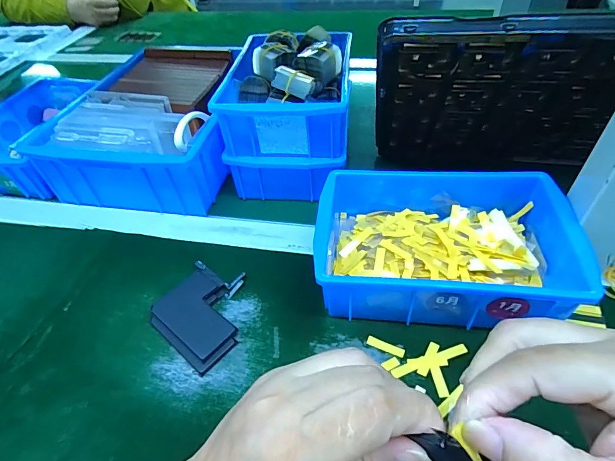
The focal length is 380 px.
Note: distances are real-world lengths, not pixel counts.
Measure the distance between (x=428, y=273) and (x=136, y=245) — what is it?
29.2cm

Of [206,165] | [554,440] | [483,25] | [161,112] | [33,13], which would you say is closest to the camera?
[554,440]

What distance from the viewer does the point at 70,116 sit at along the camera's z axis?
44.5 centimetres

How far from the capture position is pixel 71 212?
1.452 ft

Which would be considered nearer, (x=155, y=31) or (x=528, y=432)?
(x=528, y=432)

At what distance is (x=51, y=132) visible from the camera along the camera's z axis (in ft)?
1.41

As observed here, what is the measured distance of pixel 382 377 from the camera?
15.5 cm

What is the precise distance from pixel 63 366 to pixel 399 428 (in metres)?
0.29

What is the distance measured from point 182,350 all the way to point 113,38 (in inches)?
34.70

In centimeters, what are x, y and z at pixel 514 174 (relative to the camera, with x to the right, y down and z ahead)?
(18.9, -5.1, 34.8)

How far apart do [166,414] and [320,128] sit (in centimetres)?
27.6

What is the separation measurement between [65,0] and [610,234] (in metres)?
1.29

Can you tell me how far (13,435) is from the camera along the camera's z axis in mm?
271

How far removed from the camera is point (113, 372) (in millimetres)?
303

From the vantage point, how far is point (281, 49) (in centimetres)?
41.3

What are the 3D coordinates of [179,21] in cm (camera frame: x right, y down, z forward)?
(-32.2, -52.5, 94.8)

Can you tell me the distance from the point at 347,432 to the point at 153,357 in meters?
0.23

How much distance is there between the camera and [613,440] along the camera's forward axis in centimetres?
12.7

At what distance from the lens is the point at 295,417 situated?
5.53 inches

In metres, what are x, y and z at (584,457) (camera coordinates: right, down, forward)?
(0.090, 0.074, 0.124)

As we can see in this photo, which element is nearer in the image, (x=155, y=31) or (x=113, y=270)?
(x=113, y=270)

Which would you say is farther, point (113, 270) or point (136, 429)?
point (113, 270)

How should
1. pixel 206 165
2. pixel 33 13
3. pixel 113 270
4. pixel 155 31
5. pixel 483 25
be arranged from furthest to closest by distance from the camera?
pixel 33 13 → pixel 155 31 → pixel 206 165 → pixel 113 270 → pixel 483 25
